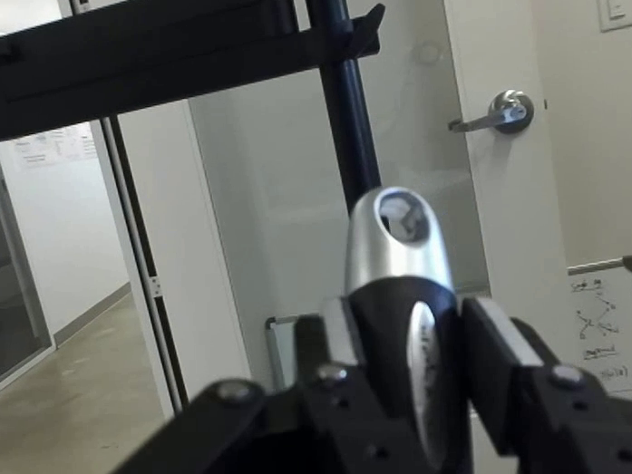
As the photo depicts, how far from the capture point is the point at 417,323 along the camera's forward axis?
15.5 centimetres

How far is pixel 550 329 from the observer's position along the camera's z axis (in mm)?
1611

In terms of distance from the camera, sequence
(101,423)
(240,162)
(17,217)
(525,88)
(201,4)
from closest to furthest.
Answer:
(201,4) → (525,88) → (240,162) → (101,423) → (17,217)

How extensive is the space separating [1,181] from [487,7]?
3145mm

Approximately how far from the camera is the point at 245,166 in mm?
1682

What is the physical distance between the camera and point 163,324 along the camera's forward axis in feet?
5.676

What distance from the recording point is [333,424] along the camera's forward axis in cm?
10.8

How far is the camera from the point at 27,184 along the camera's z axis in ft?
12.753

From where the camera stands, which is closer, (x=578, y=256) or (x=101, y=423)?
(x=578, y=256)

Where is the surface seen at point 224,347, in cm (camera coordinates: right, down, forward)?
(-23.8, 28.7, 170.3)

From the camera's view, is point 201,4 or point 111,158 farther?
point 111,158

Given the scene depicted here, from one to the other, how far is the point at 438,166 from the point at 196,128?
597 millimetres

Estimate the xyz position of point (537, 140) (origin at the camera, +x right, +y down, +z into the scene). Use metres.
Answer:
(0.490, -0.215, 1.521)

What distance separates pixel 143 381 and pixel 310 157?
222.3 centimetres

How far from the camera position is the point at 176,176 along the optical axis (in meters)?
1.573

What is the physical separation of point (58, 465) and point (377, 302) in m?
2.872

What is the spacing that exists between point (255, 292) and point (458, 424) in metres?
1.601

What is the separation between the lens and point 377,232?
169 mm

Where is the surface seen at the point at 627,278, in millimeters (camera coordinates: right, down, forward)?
(759, 104, 1671)

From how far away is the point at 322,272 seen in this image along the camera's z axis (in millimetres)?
1764

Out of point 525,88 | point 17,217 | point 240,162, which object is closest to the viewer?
point 525,88

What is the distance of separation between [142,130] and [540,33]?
94.5 centimetres
